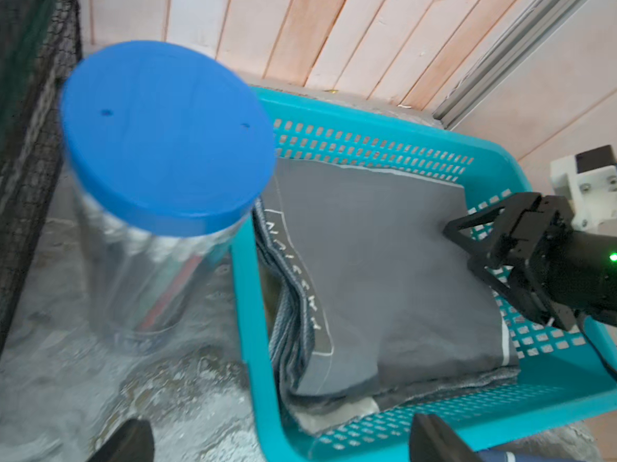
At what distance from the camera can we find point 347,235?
1.093ft

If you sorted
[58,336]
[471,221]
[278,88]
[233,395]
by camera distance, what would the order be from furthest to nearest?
[278,88] > [471,221] > [233,395] > [58,336]

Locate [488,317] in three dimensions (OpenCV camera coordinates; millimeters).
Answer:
(171, 78, 354)

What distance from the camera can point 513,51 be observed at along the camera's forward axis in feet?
1.704

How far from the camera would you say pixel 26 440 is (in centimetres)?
20.6

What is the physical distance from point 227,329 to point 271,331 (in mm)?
64

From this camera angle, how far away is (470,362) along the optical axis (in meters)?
0.323

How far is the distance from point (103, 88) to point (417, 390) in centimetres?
29.2

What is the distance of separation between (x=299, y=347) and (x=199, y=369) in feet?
0.303

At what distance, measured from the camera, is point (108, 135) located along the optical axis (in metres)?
0.099

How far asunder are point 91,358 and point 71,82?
0.676ft

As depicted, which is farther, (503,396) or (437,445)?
(503,396)

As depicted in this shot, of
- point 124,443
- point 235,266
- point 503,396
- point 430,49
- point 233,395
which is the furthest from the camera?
point 430,49

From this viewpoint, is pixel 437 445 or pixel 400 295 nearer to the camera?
pixel 437 445

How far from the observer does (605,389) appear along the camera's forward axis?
0.317m

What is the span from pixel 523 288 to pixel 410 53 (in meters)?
0.358

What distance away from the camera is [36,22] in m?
0.222

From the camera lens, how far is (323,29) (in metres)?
0.447

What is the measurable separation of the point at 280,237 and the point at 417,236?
0.167 m

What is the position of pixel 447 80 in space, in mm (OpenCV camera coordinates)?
(221, -227, 580)

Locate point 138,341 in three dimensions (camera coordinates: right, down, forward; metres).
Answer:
(-0.106, 0.064, 0.211)

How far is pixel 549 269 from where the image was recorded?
28.8 cm

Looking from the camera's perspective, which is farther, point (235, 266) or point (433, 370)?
point (433, 370)
